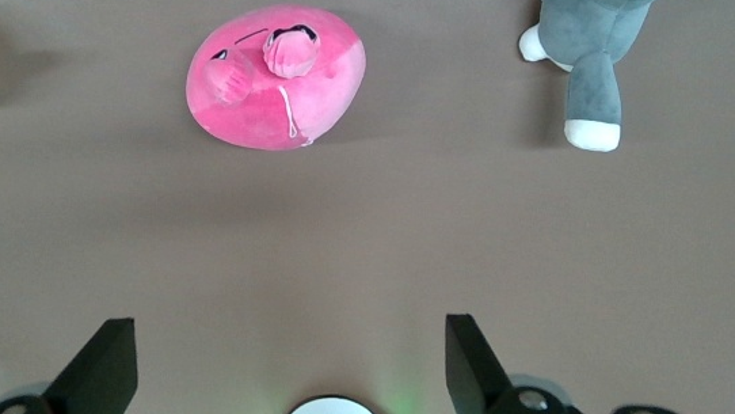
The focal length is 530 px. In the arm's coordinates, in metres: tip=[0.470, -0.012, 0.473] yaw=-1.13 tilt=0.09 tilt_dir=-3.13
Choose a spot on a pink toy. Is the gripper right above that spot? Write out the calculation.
Pink toy: at (275, 76)
Spot straight below the gripper: (324, 121)
Gap right in the picture ≈ -0.042 m
Gap up in the picture ≈ 0.049 m
Picture right, in the arm's axes = (cos(yaw), sin(yaw)) = (cos(-1.13), sin(-1.13)) = (0.427, -0.904)
Picture up, in the arm's axes = (-sin(yaw), cos(yaw)) = (0.904, 0.427)
Move = gap right × picture right + gap up × picture up = -0.042 × (0.427, -0.904) + 0.049 × (0.904, 0.427) = (0.026, 0.059) m
New position = tip + move = (0.470, -0.012) + (0.026, 0.059) = (0.496, 0.047) m
Distance to move = √(0.026² + 0.059²) = 0.064 m
Lined up (within 0.02 m)? 0.064 ≥ 0.02, so no
